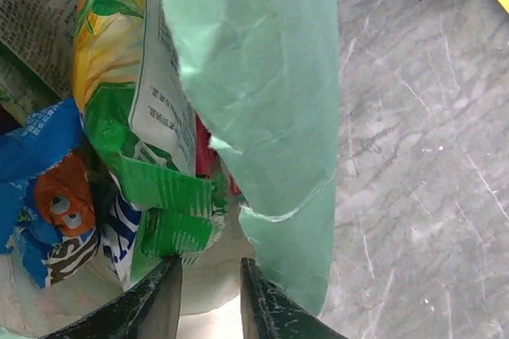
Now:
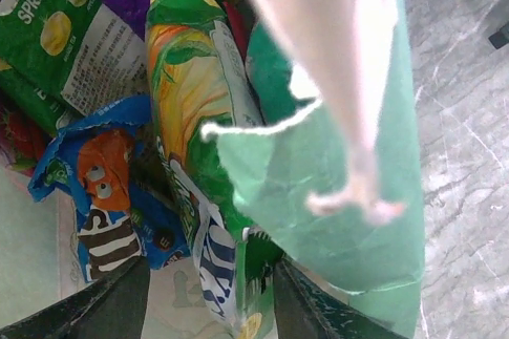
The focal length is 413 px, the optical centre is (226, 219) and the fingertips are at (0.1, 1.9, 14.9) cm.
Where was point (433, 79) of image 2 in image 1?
[365, 30]
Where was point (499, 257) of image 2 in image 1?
[431, 197]
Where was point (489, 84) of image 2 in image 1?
[414, 35]
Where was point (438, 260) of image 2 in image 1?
[379, 204]
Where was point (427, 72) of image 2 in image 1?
[359, 24]
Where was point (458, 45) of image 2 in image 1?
out of view
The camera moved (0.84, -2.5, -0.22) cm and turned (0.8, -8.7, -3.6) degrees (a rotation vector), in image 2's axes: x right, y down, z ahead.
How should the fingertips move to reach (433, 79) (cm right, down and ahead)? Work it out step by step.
In image 1: (365, 30)
Lens distortion: small
With the camera's turn undone = (365, 30) rotated by (-0.8, 8.7, 3.6) degrees = (451, 36)
Parallax in y = 36 − 79 = -43 px
Pixels from centre = 36 − 219 = -183 px
Depth = (focal length × move down − pixels from centre × move ahead) / parallax = (413 × (-2.5) − (-183) × (-0.22)) / (-43) = (-1032.5 − 40.26) / (-43) = -1072.76 / (-43) = 24.9 cm
Right of the camera ≈ 12.7 cm
Down from the camera ≈ -8.5 cm
From the fingertips = (right, down, depth) − fingertips = (12.7, -8.5, 24.9) − (0.1, 1.9, 14.9) = (12.6, -10.4, 10.0) cm
Is that point where the fingertips would close? no
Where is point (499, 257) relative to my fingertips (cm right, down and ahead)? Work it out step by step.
In image 1: (431, 197)
Lens distortion: small
With the camera's turn undone = (431, 197) rotated by (-0.8, 8.7, 3.6) degrees = (517, 217)
Parallax in y = 217 − 257 = -40 px
Pixels from centre = 217 − 219 = -2 px
Depth = (focal length × move down − pixels from centre × move ahead) / parallax = (413 × (-2.5) − (-2) × (-0.22)) / (-40) = (-1032.5 − 0.44) / (-40) = -1032.94 / (-40) = 25.8 cm
Right of the camera ≈ 17.3 cm
Down from the camera ≈ 2.4 cm
From the fingertips = (right, down, depth) − fingertips = (17.3, 2.4, 25.8) − (0.1, 1.9, 14.9) = (17.2, 0.5, 10.9) cm
Is that point where the fingertips would close? no
